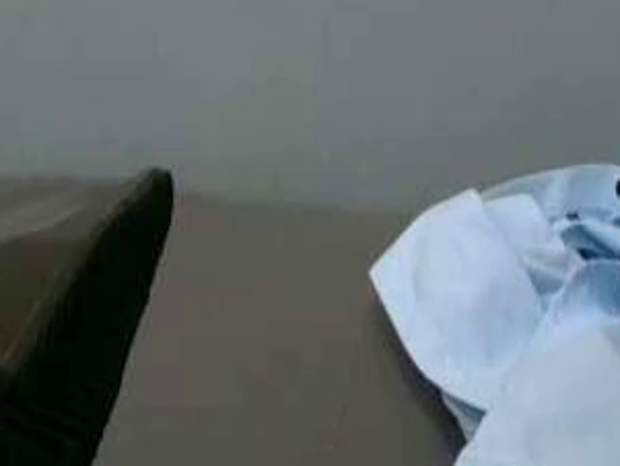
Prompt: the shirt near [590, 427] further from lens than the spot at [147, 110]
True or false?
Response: false

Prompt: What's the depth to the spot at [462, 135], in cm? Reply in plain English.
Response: The camera is separated from the spot at [462, 135] by 75.8 cm.

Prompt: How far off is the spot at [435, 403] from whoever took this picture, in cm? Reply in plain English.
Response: From the look of it, the spot at [435, 403] is 43.9 cm from the camera.

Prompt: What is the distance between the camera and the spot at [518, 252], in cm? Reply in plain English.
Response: Relative to the camera, the spot at [518, 252] sits at a depth of 46.6 cm.

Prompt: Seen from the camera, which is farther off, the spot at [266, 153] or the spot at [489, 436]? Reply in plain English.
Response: Of the spot at [266, 153] and the spot at [489, 436], the more remote from the camera is the spot at [266, 153].

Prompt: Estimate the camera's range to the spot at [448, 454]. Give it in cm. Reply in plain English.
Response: In this image, the depth of the spot at [448, 454] is roughly 39.9 cm.

